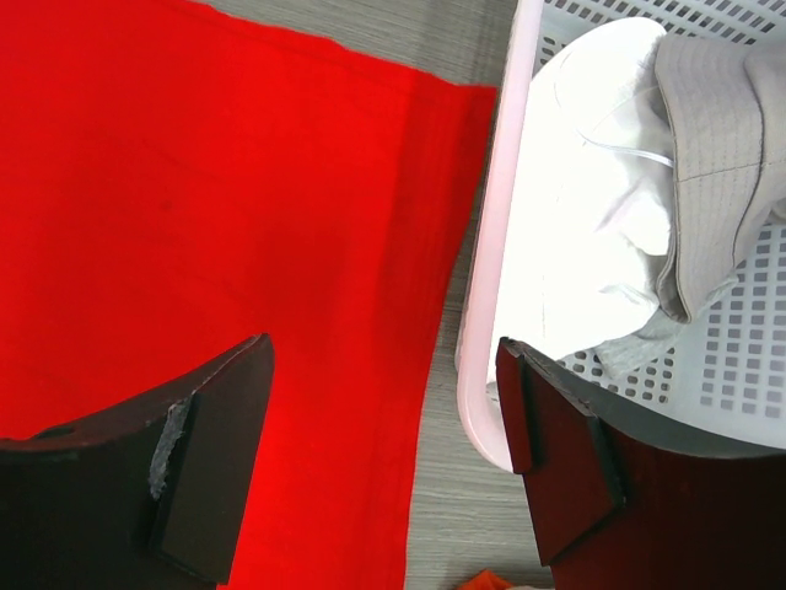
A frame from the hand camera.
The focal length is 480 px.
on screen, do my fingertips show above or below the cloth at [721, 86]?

below

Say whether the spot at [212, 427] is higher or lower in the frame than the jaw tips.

lower

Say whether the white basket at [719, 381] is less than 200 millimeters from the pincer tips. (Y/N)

N

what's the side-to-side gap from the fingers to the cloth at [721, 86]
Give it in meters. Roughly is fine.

right by 0.19

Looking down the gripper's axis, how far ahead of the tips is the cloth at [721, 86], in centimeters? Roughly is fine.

19

